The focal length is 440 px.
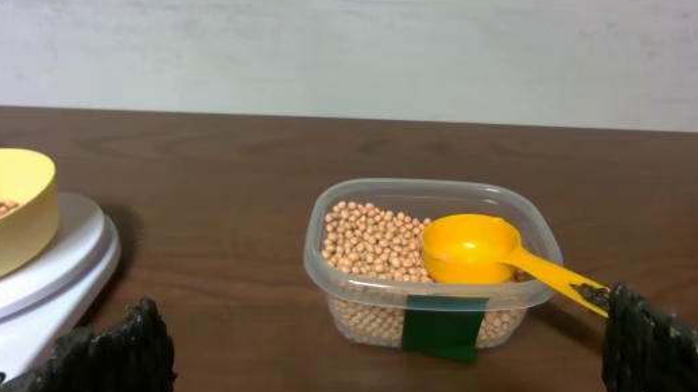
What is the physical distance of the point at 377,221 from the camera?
32.0 cm

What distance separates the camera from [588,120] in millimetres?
599

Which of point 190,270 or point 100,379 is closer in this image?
point 100,379

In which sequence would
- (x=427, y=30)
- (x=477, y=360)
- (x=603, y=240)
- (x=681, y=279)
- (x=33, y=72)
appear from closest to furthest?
1. (x=477, y=360)
2. (x=681, y=279)
3. (x=603, y=240)
4. (x=427, y=30)
5. (x=33, y=72)

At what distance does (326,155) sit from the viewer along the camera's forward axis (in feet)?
1.716

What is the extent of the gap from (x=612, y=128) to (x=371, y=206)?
0.469 metres

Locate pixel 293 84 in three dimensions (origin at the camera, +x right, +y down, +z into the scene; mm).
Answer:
(-74, -151, 593)

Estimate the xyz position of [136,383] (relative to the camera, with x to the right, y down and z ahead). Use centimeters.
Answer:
(-4.0, 3.5, 8.5)

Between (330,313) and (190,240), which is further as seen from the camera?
(190,240)

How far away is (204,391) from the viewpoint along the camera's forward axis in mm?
268

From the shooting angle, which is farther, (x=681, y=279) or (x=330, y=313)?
(x=681, y=279)

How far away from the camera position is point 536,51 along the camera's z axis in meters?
0.554

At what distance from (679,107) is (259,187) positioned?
58.5 centimetres

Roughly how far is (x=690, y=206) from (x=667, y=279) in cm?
14.6

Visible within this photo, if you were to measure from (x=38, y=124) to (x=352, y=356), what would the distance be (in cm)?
53.6

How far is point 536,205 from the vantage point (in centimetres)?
43.9

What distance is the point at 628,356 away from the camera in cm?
8.5

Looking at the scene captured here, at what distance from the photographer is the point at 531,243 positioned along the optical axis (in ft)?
0.918

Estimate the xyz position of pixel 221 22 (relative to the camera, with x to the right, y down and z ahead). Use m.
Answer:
(-0.159, -0.219, 0.554)

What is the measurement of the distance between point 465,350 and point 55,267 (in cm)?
27.6

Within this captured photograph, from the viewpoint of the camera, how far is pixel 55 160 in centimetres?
50.5

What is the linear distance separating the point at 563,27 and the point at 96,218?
1.828 ft

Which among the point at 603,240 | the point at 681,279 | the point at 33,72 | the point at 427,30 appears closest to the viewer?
the point at 681,279
